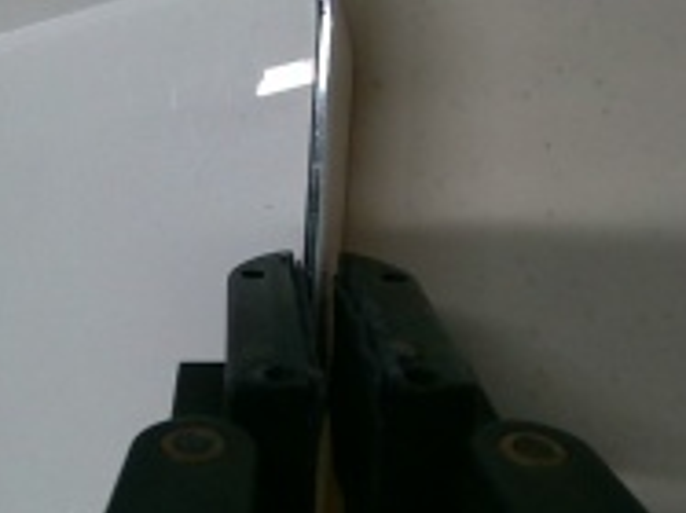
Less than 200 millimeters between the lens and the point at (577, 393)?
yes
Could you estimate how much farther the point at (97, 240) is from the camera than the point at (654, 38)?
41 millimeters
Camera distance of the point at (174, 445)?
68 millimeters
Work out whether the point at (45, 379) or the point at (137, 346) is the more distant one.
the point at (45, 379)
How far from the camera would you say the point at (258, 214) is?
111 millimeters
